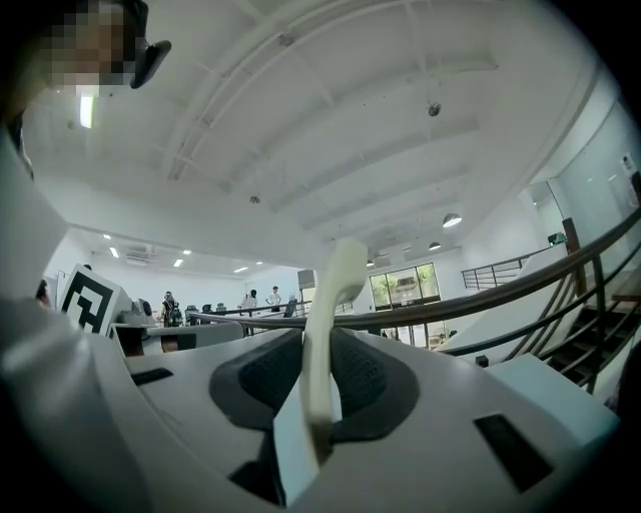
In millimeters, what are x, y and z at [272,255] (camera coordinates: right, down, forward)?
(-1422, 66, 4391)

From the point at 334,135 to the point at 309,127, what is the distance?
0.503m

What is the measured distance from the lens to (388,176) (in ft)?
11.194

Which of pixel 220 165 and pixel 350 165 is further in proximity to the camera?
pixel 350 165

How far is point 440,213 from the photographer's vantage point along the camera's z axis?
4.569 metres

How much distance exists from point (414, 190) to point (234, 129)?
4.519 m

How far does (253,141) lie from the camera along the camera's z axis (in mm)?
2151

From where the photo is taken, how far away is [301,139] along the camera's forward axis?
229.0cm

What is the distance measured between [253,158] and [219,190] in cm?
125.6

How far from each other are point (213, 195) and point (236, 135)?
1.567 metres

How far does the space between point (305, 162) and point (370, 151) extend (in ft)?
4.507

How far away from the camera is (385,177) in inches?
135.97

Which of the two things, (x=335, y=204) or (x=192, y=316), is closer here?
(x=192, y=316)

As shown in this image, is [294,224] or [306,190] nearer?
[306,190]

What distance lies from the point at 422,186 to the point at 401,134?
1887 millimetres

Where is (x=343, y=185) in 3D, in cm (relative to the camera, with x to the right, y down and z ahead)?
(58.3, -176.6, 371.3)

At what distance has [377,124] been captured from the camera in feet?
6.990

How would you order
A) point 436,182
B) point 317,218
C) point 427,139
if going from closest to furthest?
point 427,139, point 436,182, point 317,218

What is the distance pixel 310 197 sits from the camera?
13.261ft

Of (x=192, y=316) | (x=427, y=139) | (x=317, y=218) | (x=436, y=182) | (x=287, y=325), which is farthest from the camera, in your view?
(x=317, y=218)

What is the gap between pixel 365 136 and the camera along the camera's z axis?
7.842 feet

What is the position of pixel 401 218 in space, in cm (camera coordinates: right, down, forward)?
(286.8, -124.3, 495.0)

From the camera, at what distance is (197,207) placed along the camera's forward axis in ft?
8.758
